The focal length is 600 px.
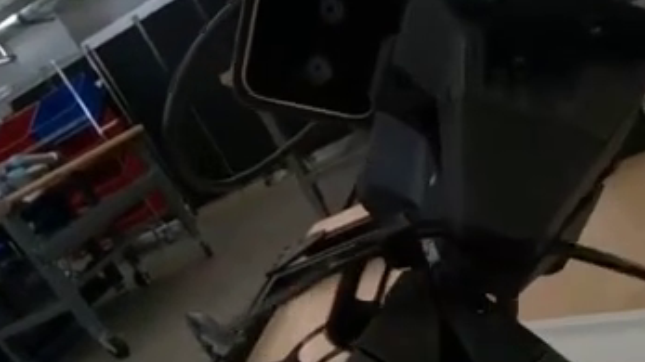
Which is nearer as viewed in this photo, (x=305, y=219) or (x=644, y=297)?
(x=644, y=297)

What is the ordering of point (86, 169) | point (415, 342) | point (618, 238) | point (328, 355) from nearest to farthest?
point (415, 342), point (618, 238), point (328, 355), point (86, 169)

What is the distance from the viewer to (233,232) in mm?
4361

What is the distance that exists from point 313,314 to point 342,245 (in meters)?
0.089

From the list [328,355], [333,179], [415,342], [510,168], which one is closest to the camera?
[415,342]

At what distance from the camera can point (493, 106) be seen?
0.363 ft

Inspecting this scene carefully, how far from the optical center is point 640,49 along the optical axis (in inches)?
4.56

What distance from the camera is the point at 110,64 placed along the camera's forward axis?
496.6 centimetres

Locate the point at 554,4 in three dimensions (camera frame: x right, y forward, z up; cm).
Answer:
(4.8, 12.1, 3.7)

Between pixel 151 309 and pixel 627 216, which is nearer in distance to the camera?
pixel 627 216

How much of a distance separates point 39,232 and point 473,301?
3.949m

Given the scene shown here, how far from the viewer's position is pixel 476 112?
0.362 feet

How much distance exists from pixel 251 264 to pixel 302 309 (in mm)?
2942

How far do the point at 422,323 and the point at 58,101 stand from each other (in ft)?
17.585

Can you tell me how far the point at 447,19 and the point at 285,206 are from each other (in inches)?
162.82

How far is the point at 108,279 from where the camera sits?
421.9 centimetres

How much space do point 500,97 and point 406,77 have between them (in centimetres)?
4.2

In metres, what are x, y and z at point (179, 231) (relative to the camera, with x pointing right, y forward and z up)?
(-1.040, 4.577, -0.373)

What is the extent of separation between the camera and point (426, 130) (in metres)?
0.147

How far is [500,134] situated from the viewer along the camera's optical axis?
0.108m

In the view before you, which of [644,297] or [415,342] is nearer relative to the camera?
[415,342]

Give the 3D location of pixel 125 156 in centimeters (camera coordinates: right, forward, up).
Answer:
(-133.3, 429.5, 16.3)

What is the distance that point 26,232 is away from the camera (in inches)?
130.57
